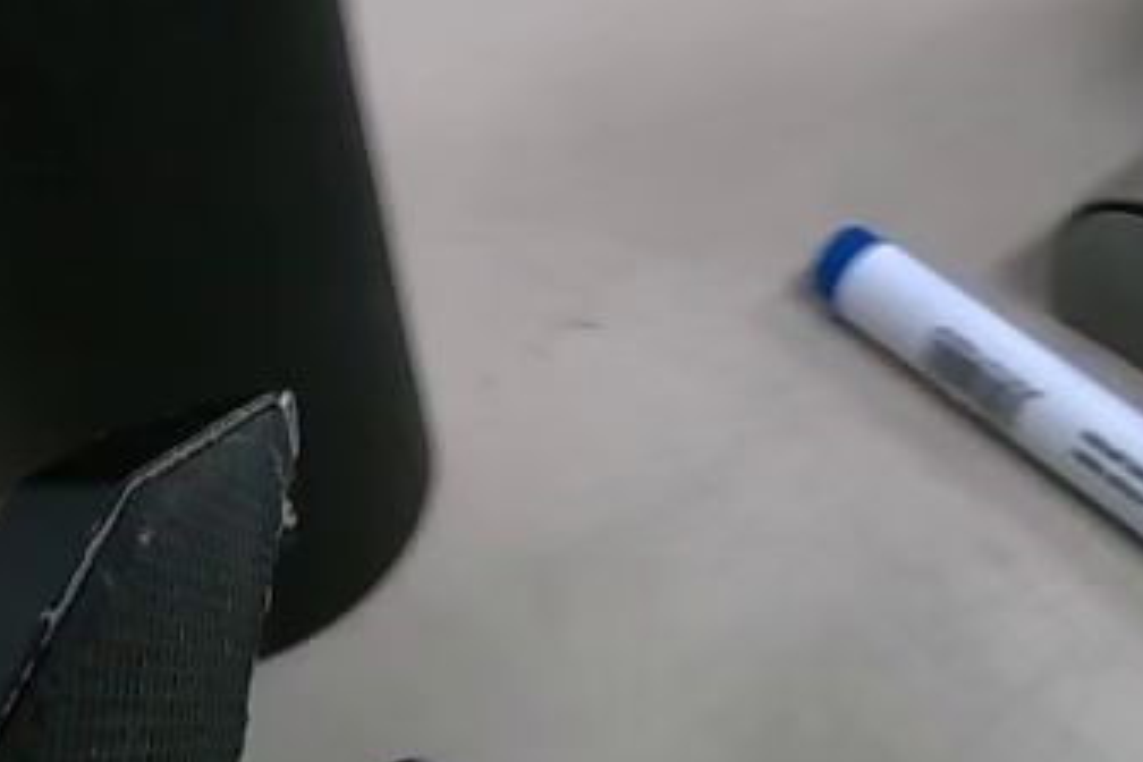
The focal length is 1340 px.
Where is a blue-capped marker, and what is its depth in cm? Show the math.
Location: (1086, 433)
Edge pixels: (1025, 452), (1083, 372)
Size in pixels = √((1083 − 1025)² + (452 − 372)²) = 99 px
True size ≈ 1.4 cm
Depth = focal length × true size / size in pixels = 1340 × 1.4 / 99 = 18.9 cm
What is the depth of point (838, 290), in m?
0.208
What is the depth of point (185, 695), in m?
0.080
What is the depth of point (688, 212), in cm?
23.9
